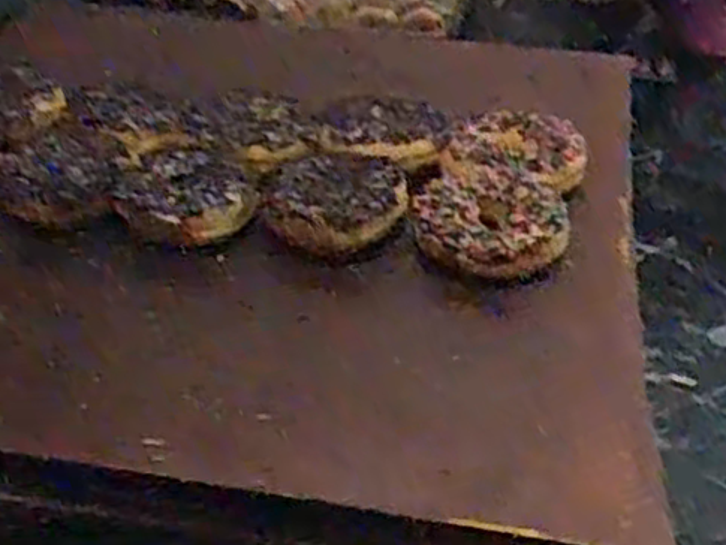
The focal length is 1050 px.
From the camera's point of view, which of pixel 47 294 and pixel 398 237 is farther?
pixel 47 294

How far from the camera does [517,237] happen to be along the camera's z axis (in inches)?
26.12

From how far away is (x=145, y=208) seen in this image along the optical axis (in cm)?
71.9

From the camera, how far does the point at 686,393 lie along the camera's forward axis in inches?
51.33

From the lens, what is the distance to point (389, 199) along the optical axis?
71.1 centimetres

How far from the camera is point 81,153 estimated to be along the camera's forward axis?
0.777 meters

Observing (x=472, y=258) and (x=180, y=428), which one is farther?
(x=180, y=428)

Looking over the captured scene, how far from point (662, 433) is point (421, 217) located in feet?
2.232

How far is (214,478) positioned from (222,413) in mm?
51

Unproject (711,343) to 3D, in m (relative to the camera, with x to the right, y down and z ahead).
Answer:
(0.462, 0.094, 1.401)

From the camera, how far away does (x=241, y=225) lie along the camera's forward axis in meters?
0.700

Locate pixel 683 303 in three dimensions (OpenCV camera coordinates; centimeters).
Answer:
(44.5, 4.3, 146.9)

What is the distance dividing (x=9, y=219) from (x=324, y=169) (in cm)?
23.0

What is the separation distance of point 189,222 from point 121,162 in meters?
0.101

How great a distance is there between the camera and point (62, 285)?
2.524ft

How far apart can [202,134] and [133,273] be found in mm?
116

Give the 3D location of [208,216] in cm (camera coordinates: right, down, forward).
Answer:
(-10.3, -3.7, 69.7)

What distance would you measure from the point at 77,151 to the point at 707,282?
101.1cm

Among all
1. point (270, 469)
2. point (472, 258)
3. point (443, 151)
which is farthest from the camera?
point (270, 469)

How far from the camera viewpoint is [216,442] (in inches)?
32.48

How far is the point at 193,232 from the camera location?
2.324 ft

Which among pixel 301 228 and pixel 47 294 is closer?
pixel 301 228

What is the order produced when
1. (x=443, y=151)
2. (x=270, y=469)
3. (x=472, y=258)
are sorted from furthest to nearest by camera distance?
1. (x=270, y=469)
2. (x=443, y=151)
3. (x=472, y=258)
